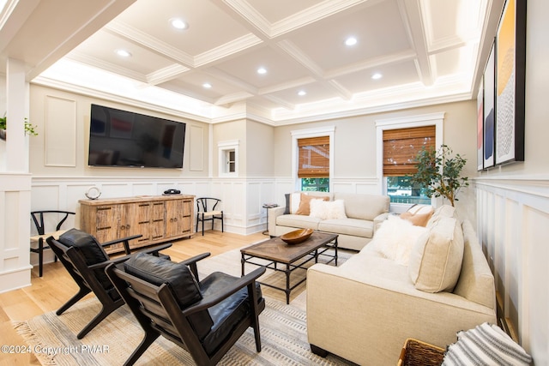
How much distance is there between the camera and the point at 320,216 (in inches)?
176

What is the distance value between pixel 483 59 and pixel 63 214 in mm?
5659

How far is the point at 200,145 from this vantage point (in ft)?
18.8

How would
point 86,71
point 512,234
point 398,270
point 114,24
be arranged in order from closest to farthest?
point 512,234 < point 398,270 < point 114,24 < point 86,71

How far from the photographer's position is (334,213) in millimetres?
4434

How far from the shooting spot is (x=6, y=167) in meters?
2.69

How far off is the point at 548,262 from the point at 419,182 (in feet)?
10.9

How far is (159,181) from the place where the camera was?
4.97 m

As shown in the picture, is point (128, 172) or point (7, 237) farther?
point (128, 172)

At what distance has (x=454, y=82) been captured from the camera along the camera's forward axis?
4.06 metres

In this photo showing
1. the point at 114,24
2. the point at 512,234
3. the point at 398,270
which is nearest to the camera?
the point at 512,234

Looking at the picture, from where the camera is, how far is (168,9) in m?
2.47

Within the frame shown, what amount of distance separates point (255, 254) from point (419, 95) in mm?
4020

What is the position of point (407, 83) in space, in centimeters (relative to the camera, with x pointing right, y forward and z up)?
(231, 438, 174)

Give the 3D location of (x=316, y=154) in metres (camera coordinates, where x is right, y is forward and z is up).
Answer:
(0.96, 5.68, 0.64)

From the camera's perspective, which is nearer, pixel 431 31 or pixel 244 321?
pixel 244 321

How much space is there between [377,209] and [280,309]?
272 cm

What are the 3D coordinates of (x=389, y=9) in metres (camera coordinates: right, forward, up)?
(1.13, 2.46, 1.70)

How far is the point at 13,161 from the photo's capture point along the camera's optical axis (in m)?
2.70

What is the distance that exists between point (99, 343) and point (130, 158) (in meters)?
3.26

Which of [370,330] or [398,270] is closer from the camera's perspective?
[370,330]

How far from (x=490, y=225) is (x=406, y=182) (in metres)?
2.48

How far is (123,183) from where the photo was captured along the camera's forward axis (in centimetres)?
444
